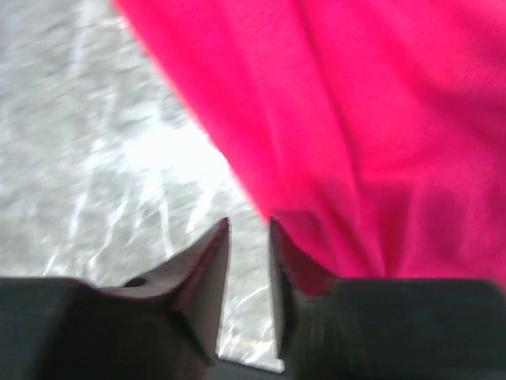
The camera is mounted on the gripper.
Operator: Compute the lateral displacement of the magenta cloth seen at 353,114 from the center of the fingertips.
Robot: Should be 5.2 centimeters to the right.
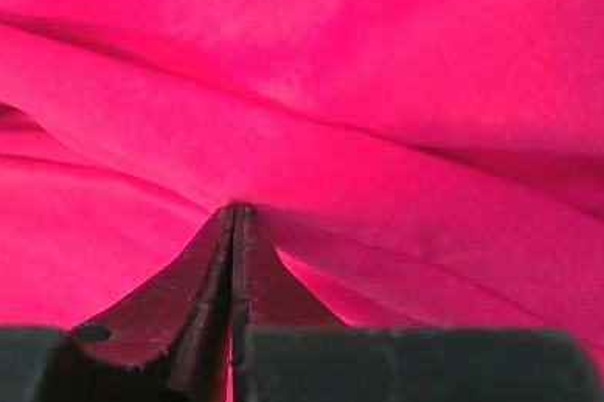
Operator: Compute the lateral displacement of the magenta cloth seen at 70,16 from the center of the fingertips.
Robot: Should be 4.0 centimeters to the left.
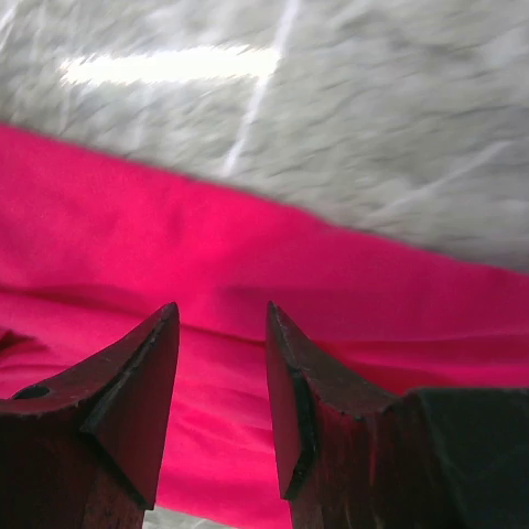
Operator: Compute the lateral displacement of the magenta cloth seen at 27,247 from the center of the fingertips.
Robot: Should be 8.7 centimeters to the left.
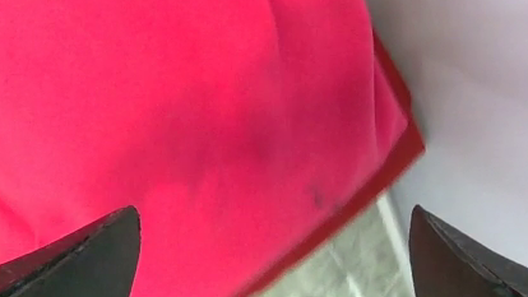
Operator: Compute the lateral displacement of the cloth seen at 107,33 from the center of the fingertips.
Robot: Should be 7.1 centimeters to the left.
